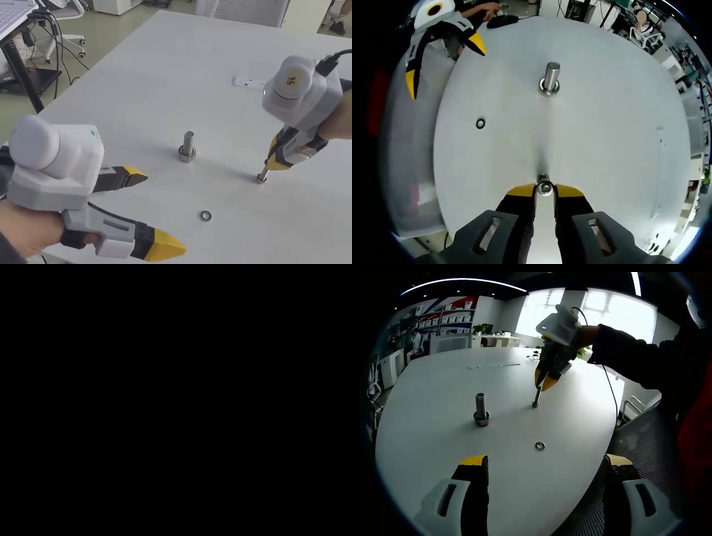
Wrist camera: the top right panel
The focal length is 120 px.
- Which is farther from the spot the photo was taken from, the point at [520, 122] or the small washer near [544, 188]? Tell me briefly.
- The point at [520, 122], I'd say.
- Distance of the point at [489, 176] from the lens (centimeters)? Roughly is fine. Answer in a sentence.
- The depth is 17 cm.
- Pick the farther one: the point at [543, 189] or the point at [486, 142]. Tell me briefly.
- Looks like the point at [486, 142].
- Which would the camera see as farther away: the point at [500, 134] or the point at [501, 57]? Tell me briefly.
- the point at [501, 57]
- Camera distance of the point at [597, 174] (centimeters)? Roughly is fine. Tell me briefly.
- Approximately 18 cm.
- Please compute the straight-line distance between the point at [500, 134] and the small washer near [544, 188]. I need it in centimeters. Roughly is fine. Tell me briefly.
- Straight line: 11 cm.
